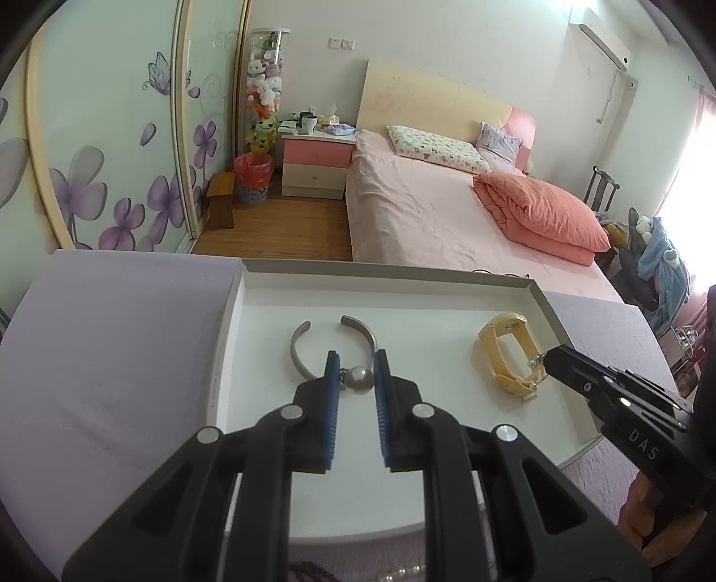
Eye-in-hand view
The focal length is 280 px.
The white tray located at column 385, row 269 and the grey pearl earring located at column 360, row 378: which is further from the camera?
the white tray
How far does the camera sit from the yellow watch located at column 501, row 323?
22.4 centimetres
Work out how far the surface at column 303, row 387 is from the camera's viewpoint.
9.5 centimetres
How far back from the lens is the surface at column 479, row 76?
144.6 centimetres
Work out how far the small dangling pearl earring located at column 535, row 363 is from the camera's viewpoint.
20.2 centimetres
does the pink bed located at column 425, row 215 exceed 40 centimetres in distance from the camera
yes
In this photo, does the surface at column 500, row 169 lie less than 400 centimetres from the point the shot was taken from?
yes
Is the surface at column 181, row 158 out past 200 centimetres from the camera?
no
